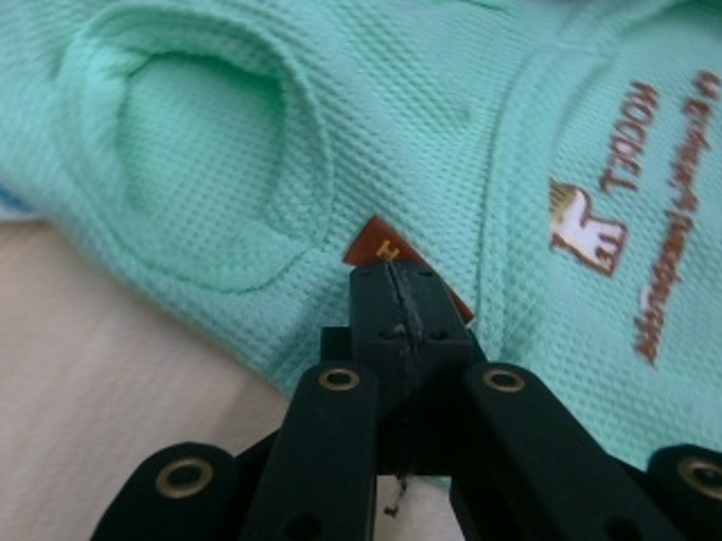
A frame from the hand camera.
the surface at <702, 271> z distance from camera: 0.12 meters
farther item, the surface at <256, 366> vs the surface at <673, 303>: the surface at <673, 303>
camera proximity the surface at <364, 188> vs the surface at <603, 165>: the surface at <364, 188>
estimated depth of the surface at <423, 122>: 0.11 meters
